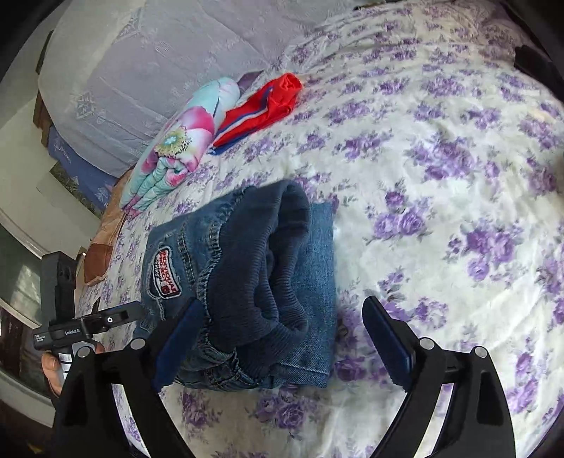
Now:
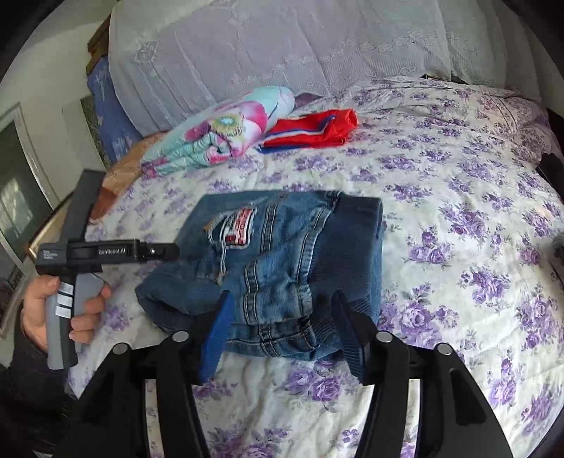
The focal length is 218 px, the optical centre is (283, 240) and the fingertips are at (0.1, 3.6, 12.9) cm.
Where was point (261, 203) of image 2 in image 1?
[172, 238]
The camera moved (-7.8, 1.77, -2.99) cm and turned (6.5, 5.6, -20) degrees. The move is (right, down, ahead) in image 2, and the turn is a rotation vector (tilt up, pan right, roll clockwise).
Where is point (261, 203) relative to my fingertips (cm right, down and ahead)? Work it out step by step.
In image 1: (172, 238)
Lens distortion: small
Without the rotation = (172, 238) rotated by (-6.5, -5.6, 20) degrees = (148, 219)
Parallax in x = 148 - 261 = -113 px
Pixels from centre = 148 - 283 = -135 px
Depth = (focal length * move right - pixels from centre * move ahead) / parallax = (218 * (-7.8) - (-135) * (-2.99)) / (-113) = (-1700.4 - 403.65) / (-113) = -2104.05 / (-113) = 18.6 cm
Right of the camera = (x - centre x) * depth / focal length = (261 - 283) * 18.6 / 218 = -1.9 cm
Down from the camera = (y - centre y) * depth / focal length = (203 - 240) * 18.6 / 218 = -3.2 cm
From the fingertips = (right, down, depth) - fingertips = (-1.9, -3.2, 18.6) - (0.1, 3.6, 12.9) = (-2.0, -6.8, 5.7) cm
If I closed now, would that point be between the fingertips? no
